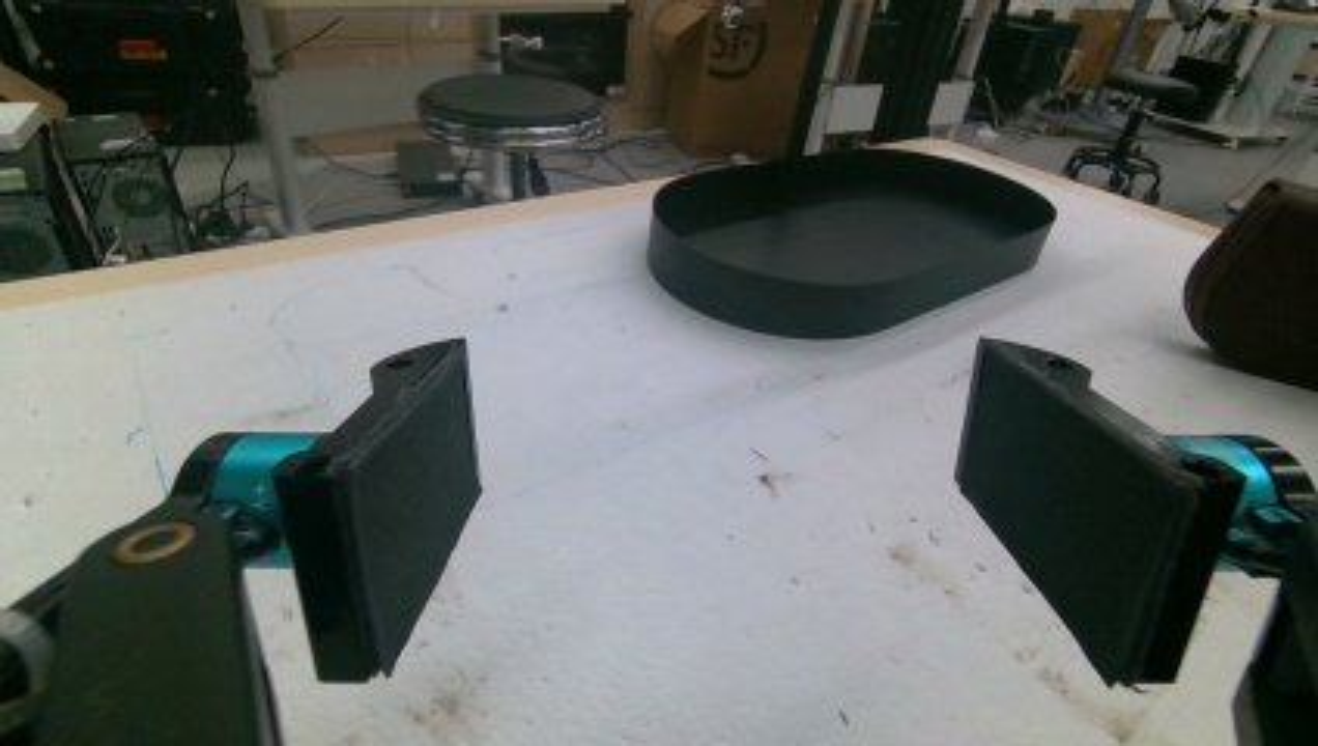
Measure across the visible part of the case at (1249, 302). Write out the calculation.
Physical size ≈ 8.5 cm
Opposite edges: (1249, 200), (1249, 371)
Apparent size = 371 − 200 = 171 px
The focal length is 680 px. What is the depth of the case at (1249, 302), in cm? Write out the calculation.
Depth = focal length × physical size ÷ apparent size = 680 × 8.5 ÷ 171 = 33.8 cm
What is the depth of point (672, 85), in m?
2.758
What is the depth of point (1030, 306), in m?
0.382
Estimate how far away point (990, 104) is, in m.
3.537
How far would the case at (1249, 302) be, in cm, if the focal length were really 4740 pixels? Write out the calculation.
Depth = focal length × physical size ÷ apparent size = 4740 × 8.5 ÷ 171 = 235.6 cm
